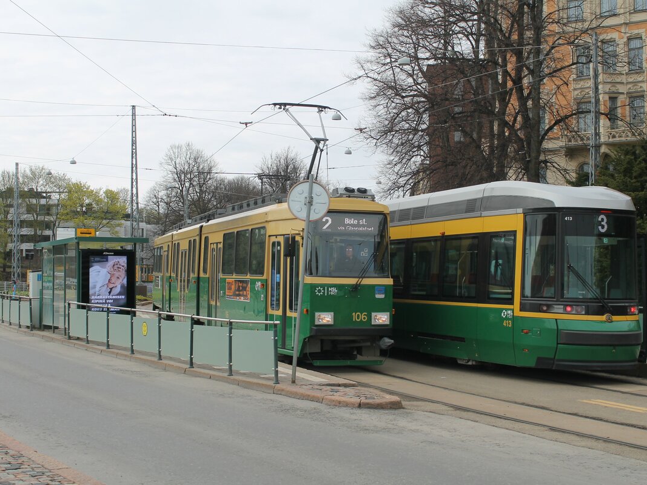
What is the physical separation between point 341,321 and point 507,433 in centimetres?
562

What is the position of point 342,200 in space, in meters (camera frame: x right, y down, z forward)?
(0.35, -0.78, 14.90)

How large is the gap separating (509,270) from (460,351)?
2169mm

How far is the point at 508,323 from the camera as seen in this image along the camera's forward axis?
45.3 feet

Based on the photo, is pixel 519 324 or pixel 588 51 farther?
pixel 588 51

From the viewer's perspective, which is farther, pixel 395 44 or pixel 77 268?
pixel 395 44

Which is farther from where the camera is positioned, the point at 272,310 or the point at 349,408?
the point at 272,310

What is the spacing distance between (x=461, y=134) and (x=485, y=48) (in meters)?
3.53

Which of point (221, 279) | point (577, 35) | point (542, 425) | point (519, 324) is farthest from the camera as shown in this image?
point (577, 35)

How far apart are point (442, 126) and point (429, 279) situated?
1540 centimetres

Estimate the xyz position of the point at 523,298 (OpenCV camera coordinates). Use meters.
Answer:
(3.36, 0.94, 13.50)

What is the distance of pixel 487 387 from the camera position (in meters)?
13.4

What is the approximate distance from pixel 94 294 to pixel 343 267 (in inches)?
396

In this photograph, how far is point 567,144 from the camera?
38.8 m

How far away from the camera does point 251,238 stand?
1713 centimetres

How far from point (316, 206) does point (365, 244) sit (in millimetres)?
2766

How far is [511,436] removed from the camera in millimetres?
8872

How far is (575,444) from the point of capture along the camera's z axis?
8.57 metres

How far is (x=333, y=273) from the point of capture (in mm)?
14538

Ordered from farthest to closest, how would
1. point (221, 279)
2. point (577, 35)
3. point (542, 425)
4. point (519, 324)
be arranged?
point (577, 35) → point (221, 279) → point (519, 324) → point (542, 425)

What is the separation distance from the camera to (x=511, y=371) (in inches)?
620

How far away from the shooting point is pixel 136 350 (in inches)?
689

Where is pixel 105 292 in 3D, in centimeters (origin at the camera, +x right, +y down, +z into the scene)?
(-598, 138, 2225)
